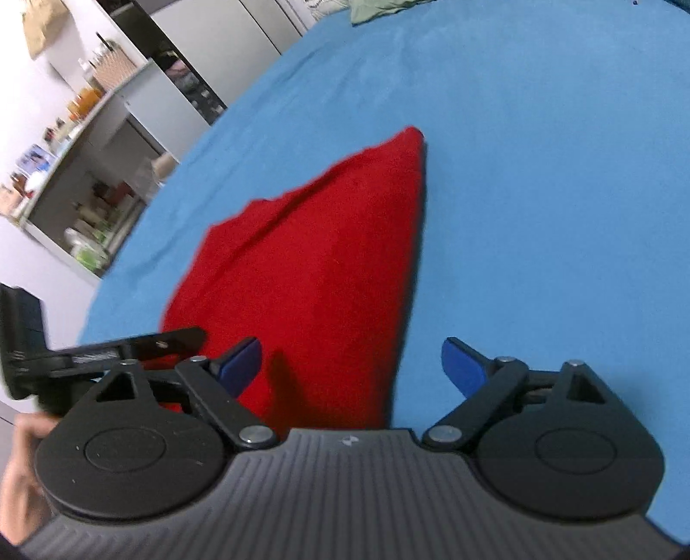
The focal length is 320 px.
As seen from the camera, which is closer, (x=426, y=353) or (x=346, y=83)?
(x=426, y=353)

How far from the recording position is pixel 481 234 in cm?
17.6

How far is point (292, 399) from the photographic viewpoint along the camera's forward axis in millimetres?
144

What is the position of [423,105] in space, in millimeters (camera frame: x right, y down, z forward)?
(76, -172, 297)

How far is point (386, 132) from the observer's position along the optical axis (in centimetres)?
29.7

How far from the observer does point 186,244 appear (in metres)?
0.374

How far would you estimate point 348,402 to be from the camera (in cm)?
13.1

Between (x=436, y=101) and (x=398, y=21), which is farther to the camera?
(x=398, y=21)

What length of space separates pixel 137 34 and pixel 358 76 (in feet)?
2.914

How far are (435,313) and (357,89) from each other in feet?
1.238

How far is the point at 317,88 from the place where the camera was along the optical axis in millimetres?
503

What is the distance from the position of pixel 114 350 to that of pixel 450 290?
0.785ft

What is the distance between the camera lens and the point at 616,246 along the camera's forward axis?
126 mm

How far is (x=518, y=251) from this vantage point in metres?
0.158

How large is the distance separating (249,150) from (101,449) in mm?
492

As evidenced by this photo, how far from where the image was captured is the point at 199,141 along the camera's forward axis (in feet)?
2.196

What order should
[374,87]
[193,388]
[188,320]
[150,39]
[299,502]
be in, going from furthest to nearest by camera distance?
[150,39]
[374,87]
[188,320]
[193,388]
[299,502]

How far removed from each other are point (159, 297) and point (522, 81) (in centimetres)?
46.6

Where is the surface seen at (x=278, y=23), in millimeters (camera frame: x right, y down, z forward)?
(-354, -1218, 1202)

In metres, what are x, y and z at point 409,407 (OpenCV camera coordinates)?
(0.028, 0.064, 0.137)

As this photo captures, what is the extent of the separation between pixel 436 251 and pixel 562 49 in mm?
325

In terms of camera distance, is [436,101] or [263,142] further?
[263,142]

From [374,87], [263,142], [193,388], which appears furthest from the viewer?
[263,142]
